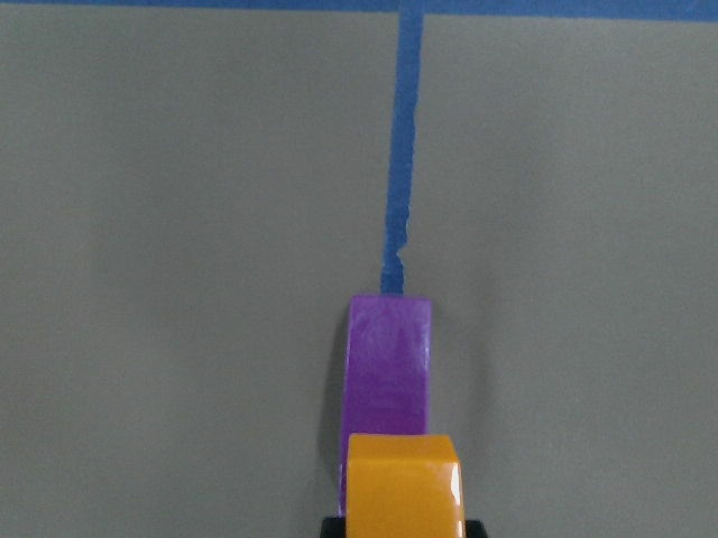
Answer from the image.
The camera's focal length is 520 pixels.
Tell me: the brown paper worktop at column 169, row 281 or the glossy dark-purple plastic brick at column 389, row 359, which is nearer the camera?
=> glossy dark-purple plastic brick
